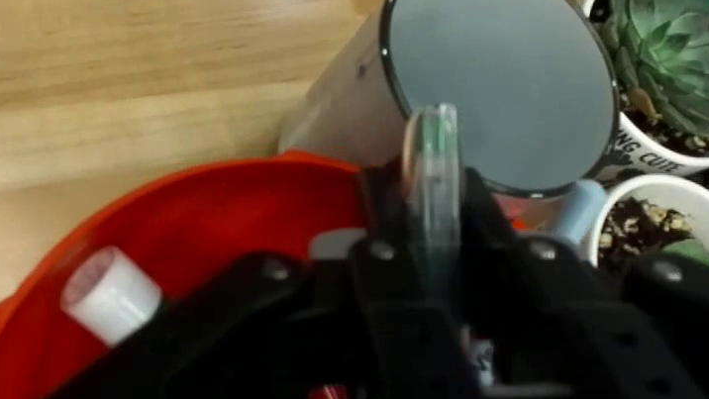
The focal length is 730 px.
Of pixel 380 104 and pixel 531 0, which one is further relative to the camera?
pixel 531 0

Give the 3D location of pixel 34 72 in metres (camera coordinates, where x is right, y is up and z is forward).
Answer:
(-0.109, 0.043, 0.237)

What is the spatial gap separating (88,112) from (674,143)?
214 mm

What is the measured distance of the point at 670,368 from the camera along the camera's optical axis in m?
0.097

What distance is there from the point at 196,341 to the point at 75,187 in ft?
0.495

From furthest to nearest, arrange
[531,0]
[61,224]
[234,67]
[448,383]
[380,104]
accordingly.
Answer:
[234,67], [61,224], [531,0], [380,104], [448,383]

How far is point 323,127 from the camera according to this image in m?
0.214

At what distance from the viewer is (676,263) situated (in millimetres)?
127

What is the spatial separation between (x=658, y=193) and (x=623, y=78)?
43 mm

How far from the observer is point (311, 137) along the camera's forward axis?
0.733ft

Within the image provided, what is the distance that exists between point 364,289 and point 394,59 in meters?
0.083

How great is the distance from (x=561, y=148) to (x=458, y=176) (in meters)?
0.050

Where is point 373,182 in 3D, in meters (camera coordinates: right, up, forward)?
(0.004, 0.004, 0.157)

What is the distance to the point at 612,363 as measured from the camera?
0.096 metres

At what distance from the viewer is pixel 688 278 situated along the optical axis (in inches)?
4.84

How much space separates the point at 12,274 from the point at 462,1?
157 millimetres

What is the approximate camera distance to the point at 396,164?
6.69 inches

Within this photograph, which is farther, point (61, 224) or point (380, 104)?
point (61, 224)

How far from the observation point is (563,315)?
0.109m

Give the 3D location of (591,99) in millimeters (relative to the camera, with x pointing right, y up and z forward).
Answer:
(65, 28, 205)

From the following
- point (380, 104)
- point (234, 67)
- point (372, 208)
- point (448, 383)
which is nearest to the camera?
point (448, 383)

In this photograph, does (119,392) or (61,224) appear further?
(61,224)

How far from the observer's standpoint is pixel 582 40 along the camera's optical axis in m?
0.211
